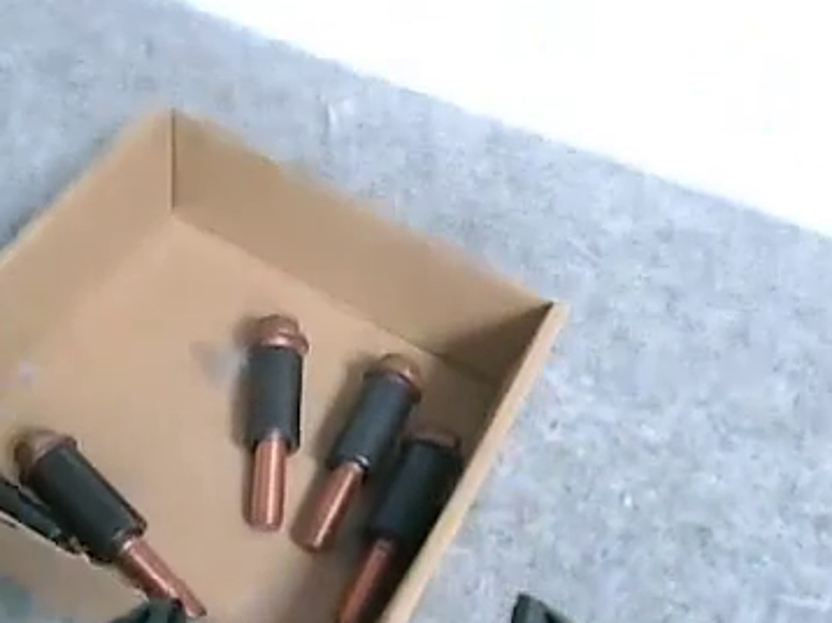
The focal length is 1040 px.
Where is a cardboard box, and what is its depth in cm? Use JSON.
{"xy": [94, 331], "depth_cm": 37.0}
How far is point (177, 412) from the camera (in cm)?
35.5
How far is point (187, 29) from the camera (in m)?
0.468
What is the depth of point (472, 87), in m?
0.439
